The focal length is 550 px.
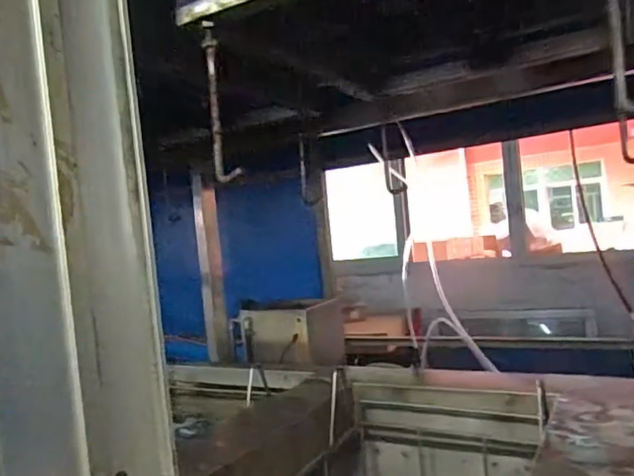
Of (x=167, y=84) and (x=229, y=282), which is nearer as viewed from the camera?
(x=167, y=84)

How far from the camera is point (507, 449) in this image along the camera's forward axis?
4.365 ft

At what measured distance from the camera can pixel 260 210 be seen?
2237 mm

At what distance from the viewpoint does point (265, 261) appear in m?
2.258

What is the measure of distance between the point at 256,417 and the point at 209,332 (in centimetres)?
70.1

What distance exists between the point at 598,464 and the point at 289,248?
5.067 ft

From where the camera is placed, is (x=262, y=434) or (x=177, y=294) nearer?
(x=262, y=434)

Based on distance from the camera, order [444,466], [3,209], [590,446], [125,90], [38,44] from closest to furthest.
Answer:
1. [3,209]
2. [38,44]
3. [125,90]
4. [590,446]
5. [444,466]

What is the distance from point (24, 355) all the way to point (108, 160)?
112 mm

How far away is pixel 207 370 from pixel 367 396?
689 millimetres

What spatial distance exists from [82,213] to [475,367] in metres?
1.440

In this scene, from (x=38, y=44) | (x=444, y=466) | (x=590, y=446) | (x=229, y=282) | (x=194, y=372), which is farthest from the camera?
(x=229, y=282)

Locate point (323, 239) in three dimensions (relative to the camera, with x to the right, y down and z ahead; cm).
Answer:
(2.9, 0.8, 231.8)

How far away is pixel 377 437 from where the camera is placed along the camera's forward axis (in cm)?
147.4

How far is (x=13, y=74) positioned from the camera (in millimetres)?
232

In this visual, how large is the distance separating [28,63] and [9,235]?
0.077 meters

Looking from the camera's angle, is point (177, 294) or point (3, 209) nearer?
point (3, 209)

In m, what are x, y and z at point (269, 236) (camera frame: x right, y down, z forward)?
(-0.196, -0.004, 2.258)

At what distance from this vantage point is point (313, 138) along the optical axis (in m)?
2.261

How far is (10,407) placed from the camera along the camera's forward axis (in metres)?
0.213

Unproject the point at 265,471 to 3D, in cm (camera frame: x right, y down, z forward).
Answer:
(-10.9, 48.8, 114.8)

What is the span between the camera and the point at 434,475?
4.618 ft

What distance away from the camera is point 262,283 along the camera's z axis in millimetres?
2255
